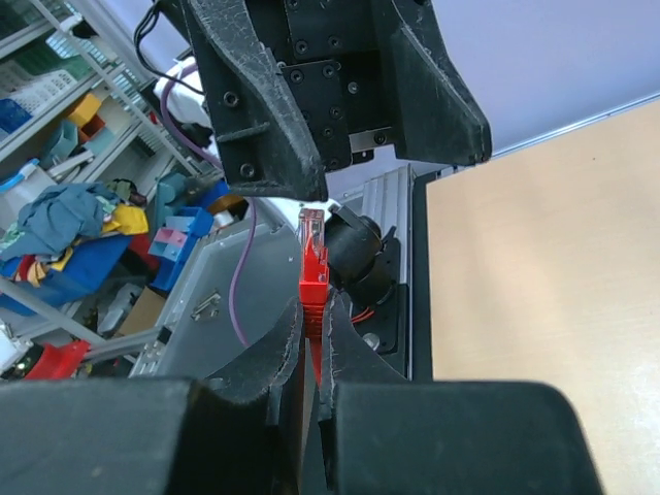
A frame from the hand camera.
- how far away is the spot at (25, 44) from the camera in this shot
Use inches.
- Estimated at 79.3 inches.
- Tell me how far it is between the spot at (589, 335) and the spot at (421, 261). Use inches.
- Estimated: 9.3 inches.
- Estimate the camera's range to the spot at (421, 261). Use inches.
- I'd say 22.9 inches.
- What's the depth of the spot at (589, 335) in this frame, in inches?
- Close to 15.4 inches.
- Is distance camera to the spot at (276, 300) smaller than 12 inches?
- nope
